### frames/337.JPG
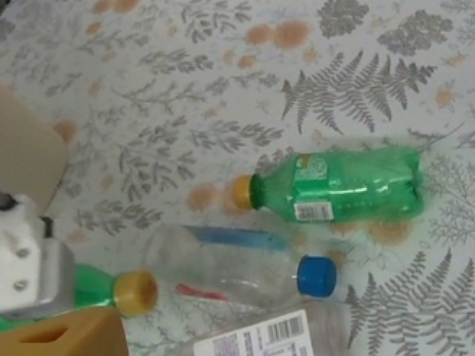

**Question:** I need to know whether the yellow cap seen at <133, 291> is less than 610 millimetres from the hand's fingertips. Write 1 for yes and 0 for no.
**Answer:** 1

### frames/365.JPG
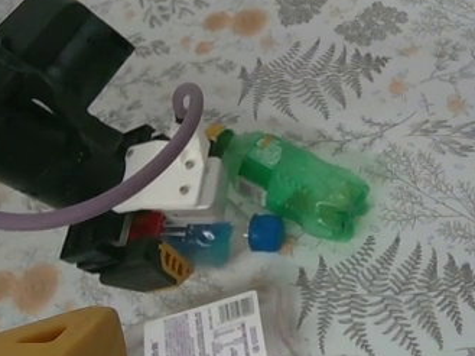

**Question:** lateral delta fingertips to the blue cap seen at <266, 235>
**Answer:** Left by 42 millimetres

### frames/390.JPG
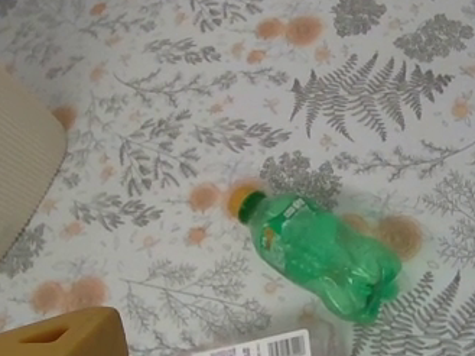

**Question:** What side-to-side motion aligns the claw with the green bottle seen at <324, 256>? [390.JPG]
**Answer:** Right by 4 millimetres

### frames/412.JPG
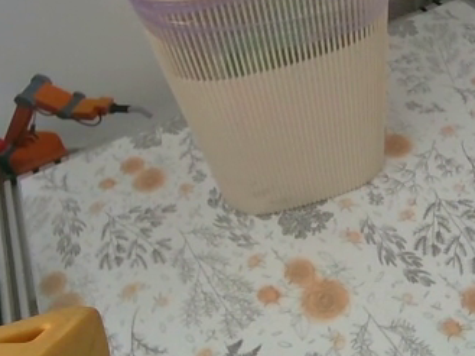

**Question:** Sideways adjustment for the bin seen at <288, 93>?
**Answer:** Left by 28 millimetres

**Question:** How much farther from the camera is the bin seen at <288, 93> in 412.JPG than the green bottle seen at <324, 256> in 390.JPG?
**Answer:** 102 millimetres

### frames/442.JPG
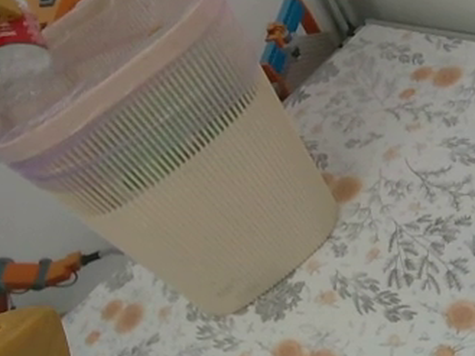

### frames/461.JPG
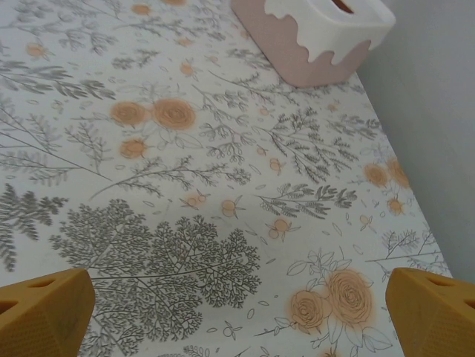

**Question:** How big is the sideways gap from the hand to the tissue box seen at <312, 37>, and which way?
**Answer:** Right by 74 millimetres

